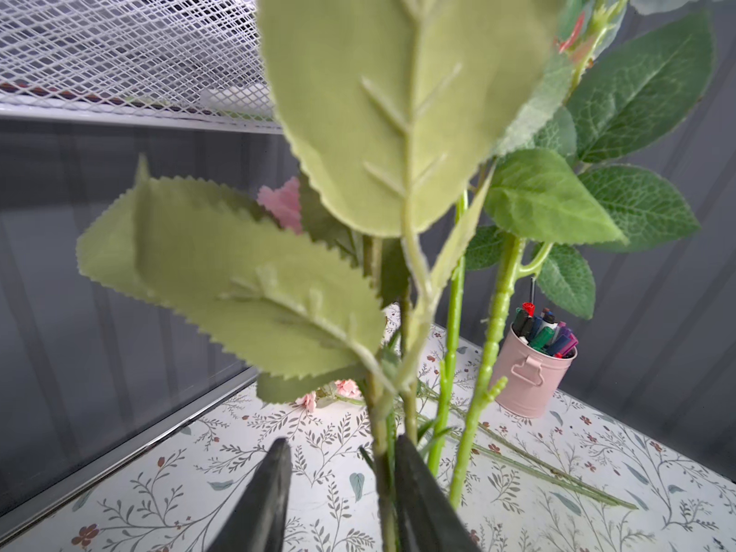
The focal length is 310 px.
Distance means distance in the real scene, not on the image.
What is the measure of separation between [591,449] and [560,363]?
5.41 inches

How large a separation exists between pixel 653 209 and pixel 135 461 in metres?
0.483

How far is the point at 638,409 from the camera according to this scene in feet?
1.989

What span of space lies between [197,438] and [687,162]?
0.768 m

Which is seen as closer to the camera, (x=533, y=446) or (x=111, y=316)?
(x=111, y=316)

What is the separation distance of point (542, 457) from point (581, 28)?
0.496 metres

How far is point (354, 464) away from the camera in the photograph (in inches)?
15.36

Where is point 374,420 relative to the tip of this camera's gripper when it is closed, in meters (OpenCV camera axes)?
(0.010, -0.015, -0.013)

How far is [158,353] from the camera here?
349mm

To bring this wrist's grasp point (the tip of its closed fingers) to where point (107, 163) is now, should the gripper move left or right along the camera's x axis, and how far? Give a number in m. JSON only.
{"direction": "left", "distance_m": 0.220}

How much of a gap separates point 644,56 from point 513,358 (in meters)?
0.445

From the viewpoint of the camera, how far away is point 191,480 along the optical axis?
32.9cm

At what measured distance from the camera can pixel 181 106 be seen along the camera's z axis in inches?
7.67

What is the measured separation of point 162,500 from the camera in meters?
0.307

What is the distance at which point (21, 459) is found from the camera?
0.268m

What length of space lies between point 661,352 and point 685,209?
23.36 inches

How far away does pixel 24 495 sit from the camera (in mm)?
280

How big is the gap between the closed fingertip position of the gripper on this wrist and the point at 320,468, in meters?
0.332

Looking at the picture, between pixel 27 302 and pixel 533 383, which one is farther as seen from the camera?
pixel 533 383

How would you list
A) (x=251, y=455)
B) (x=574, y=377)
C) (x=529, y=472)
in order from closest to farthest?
(x=251, y=455) → (x=529, y=472) → (x=574, y=377)

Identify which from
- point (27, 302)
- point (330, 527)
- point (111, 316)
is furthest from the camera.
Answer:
point (330, 527)

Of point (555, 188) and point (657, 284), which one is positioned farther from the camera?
point (657, 284)

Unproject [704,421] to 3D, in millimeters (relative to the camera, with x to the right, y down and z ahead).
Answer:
(546, 223, 561)

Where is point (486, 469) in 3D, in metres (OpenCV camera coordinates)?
(0.154, 0.241, 0.427)

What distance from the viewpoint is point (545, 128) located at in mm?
131

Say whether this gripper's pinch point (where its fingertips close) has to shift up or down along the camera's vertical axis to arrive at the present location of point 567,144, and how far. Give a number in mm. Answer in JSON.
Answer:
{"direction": "up", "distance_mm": 100}

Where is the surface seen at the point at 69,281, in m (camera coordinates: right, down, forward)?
(-0.271, 0.004, 0.254)
